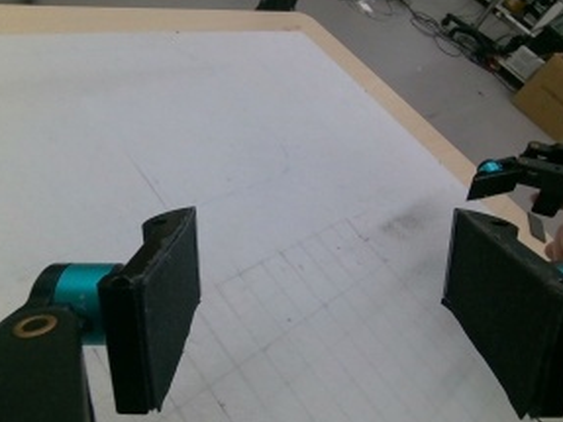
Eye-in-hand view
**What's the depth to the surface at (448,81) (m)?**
Roughly 2.682 metres.

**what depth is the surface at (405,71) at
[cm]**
Roughly 249.6 centimetres.

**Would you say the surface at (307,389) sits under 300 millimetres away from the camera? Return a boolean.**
True

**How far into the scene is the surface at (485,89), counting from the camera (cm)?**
Roughly 288.7 centimetres.

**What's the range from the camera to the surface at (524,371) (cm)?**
Roughly 7.3 centimetres.

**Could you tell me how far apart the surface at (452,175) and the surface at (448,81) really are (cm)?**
Roughly 248.2 centimetres.

